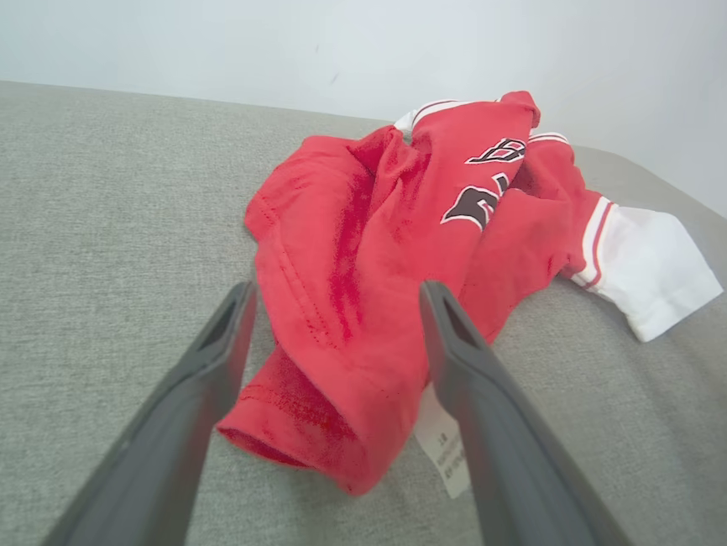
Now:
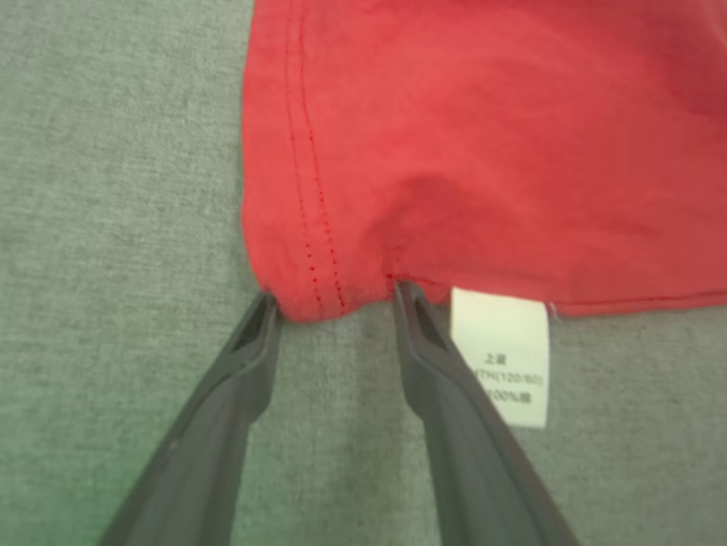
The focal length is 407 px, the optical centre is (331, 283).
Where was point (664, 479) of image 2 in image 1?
out of view
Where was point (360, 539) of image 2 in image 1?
out of view
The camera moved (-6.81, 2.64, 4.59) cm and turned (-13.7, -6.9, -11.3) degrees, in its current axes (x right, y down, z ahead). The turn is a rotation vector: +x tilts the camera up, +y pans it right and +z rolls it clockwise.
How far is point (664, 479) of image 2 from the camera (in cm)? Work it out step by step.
In image 1: out of view, so can't triangulate
Estimated depth ≈ 11.2 cm
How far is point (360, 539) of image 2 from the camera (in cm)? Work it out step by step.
In image 1: out of view, so can't triangulate
Estimated depth ≈ 9.2 cm
